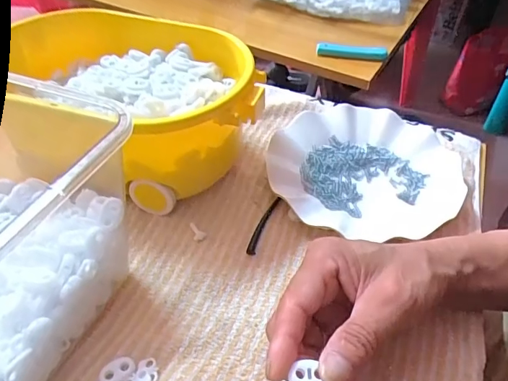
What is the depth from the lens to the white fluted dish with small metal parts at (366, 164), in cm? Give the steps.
Edge pixels: (265, 161), (467, 186)
Real span parallel to the image plane ≈ 20.1 cm
Span in pixels = √((467 − 265)² + (186 − 161)²) = 204 px
Focal length ≈ 440 px
Distance = focal length × real span / span in pixels = 440 × 20.1 / 204 = 43.4 cm
